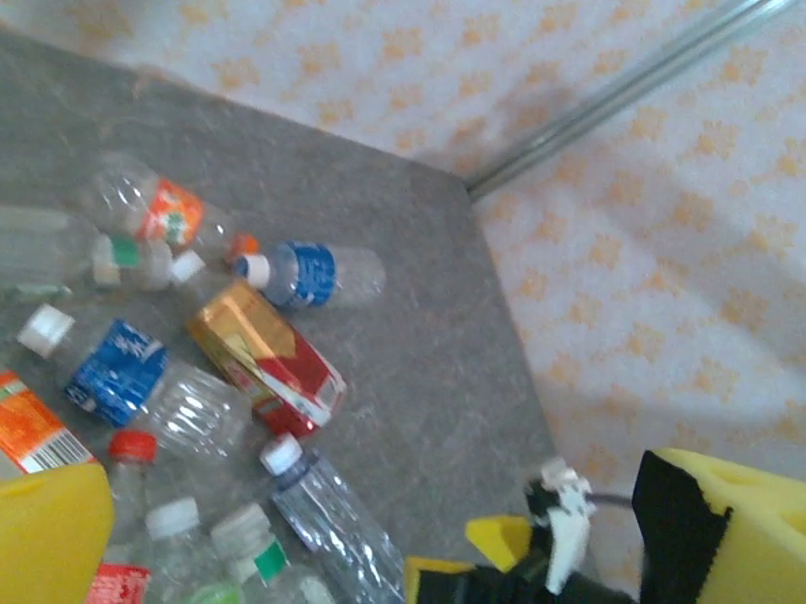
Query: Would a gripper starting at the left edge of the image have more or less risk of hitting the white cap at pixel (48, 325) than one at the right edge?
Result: more
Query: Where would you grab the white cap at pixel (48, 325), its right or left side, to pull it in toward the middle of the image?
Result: right
